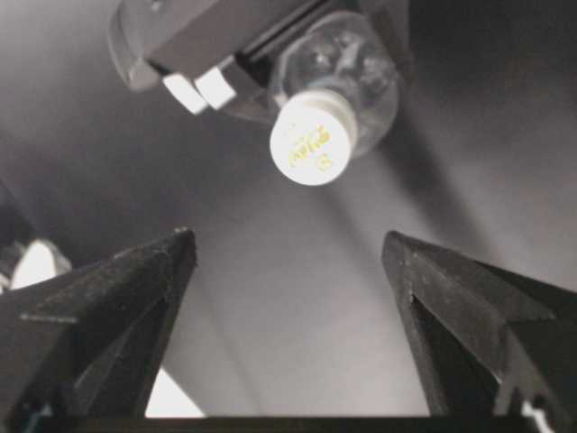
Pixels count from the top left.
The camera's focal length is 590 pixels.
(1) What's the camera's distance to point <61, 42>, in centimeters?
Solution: 43.2 centimeters
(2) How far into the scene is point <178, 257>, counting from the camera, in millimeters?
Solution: 139 millimeters
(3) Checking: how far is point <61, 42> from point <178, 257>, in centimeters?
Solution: 35.4 centimeters
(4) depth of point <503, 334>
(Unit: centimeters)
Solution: 8.6 centimeters
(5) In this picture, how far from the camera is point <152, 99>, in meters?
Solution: 0.437 meters
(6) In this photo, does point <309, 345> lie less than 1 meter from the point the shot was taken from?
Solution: yes
